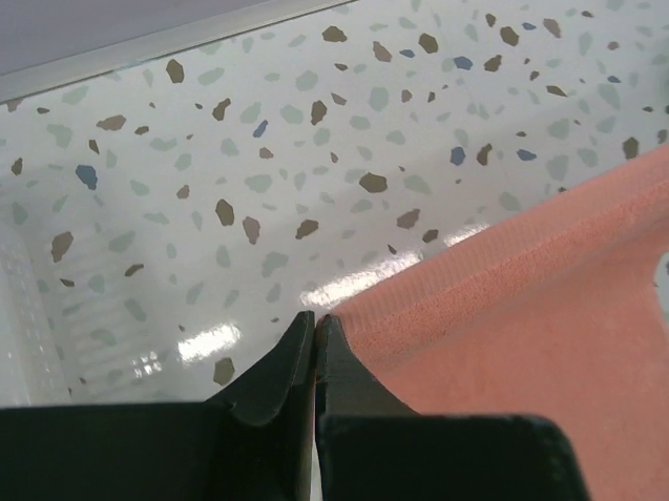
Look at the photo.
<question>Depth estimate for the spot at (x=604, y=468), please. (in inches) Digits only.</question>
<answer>11.1</answer>
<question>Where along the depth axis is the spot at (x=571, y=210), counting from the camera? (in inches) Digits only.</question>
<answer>7.4</answer>
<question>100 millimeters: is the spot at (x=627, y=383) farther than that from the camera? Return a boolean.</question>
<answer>True</answer>
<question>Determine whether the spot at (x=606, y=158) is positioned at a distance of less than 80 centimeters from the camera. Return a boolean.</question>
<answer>True</answer>
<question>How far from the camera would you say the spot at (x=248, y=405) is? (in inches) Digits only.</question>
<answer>2.8</answer>
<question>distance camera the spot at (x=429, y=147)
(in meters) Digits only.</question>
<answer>0.319</answer>
